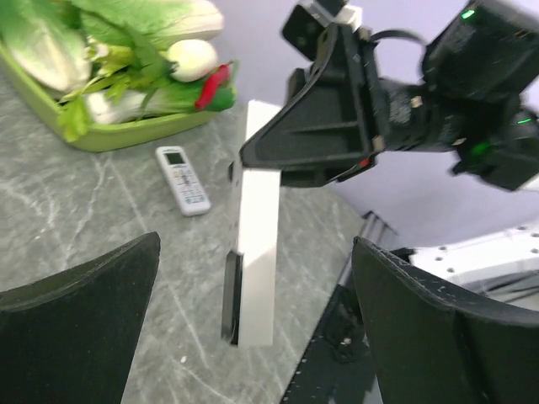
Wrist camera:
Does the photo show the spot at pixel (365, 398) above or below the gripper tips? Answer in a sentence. In the photo, the spot at pixel (365, 398) is below the gripper tips.
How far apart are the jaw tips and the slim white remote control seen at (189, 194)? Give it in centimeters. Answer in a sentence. Measured at the fingertips, my distance to the slim white remote control seen at (189, 194) is 39.0 centimeters.
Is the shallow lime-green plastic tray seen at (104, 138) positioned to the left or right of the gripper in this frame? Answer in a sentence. From the hand's current position, the shallow lime-green plastic tray seen at (104, 138) is to the left.
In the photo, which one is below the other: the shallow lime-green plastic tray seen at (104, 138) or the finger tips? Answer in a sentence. The finger tips appear below the shallow lime-green plastic tray seen at (104, 138) in the photo.
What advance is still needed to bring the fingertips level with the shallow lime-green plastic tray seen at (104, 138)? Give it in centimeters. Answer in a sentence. Along the gripper's pointing direction, the shallow lime-green plastic tray seen at (104, 138) lies ahead of the fingertips by 27.7 centimeters.
